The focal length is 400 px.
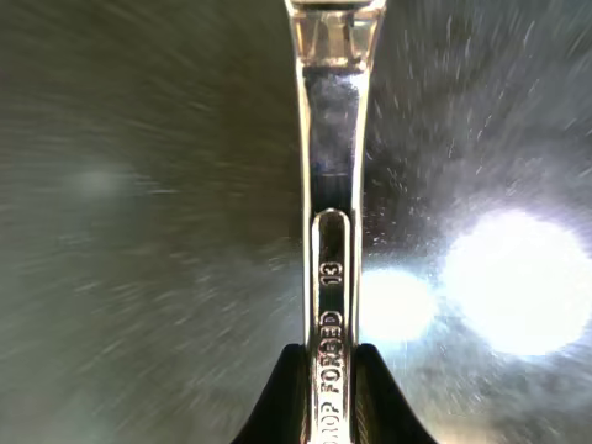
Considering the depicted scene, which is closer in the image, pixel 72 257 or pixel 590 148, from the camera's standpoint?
pixel 590 148

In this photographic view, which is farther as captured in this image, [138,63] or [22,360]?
[22,360]

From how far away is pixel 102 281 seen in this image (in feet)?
0.58

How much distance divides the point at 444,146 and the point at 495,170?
0.067ft

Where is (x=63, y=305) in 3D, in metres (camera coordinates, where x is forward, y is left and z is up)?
(0.182, 0.103, -0.037)

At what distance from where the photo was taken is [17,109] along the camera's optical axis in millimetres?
166

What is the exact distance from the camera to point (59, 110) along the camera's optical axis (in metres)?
0.16

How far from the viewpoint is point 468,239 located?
5.81 inches

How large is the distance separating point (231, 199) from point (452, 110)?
0.09 m

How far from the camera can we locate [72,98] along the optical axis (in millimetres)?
161

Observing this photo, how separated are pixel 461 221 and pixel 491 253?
1.7cm

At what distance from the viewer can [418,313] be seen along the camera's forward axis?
6.18 inches

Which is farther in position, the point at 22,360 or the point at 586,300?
the point at 22,360

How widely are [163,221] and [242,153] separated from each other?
0.04 metres

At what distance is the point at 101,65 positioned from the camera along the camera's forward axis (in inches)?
6.16

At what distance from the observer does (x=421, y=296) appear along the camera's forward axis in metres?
0.15

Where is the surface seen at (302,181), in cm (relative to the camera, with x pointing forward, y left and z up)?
(15.3, -0.3, 1.5)
